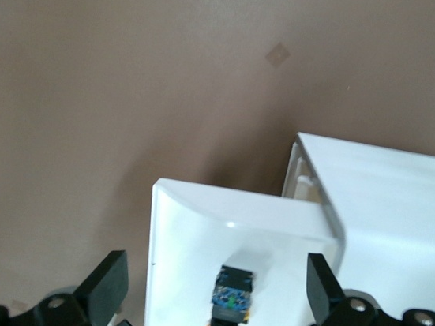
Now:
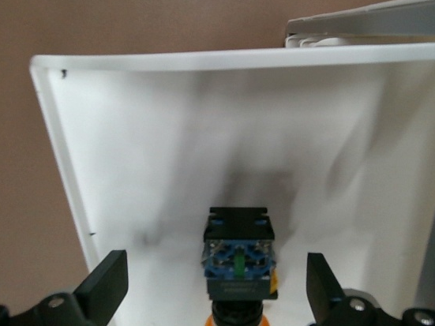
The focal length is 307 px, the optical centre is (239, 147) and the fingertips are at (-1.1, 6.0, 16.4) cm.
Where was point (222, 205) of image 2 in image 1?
[229, 265]
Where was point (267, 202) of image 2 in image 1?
[254, 268]
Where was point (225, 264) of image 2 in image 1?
[224, 299]
